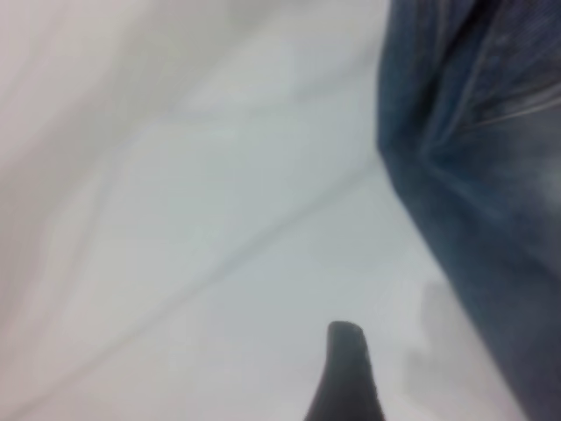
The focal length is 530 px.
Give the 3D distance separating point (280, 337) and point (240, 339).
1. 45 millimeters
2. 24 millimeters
2
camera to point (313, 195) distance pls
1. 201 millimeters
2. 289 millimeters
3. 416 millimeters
2
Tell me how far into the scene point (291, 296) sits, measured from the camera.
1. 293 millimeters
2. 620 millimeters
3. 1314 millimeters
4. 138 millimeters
1
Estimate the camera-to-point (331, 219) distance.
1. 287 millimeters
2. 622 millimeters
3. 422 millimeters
1
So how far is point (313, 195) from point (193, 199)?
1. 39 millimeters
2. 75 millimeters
2
